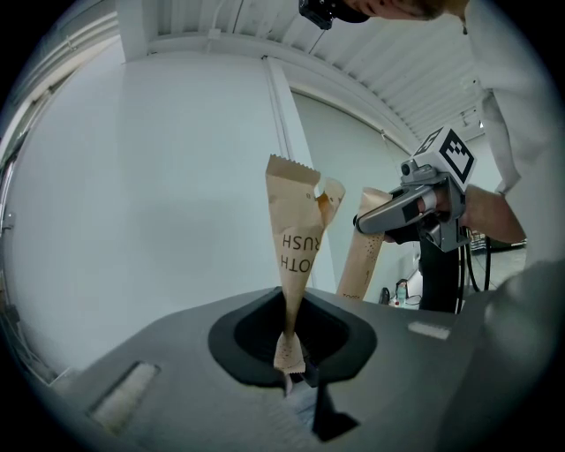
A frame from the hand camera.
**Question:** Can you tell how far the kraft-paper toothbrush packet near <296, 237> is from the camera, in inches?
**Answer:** About 3.0 inches.

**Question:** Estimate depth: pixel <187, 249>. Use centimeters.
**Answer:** About 33.9 centimeters.

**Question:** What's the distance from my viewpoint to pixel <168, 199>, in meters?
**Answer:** It's about 0.334 meters away.

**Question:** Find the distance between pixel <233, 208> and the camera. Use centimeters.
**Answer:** I'd estimate 41.7 centimeters.

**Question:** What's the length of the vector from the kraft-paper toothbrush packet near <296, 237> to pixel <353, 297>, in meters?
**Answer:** Approximately 0.168 meters.

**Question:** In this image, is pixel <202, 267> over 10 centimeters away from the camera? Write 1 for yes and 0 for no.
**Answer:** 1

